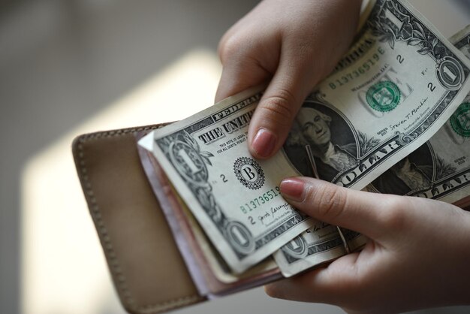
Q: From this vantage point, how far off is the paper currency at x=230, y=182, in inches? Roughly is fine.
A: 11
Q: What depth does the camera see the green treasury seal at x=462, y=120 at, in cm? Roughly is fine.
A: 30
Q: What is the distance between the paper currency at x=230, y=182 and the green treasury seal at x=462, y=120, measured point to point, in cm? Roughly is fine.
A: 11
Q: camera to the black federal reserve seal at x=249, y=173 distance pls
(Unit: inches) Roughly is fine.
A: 11
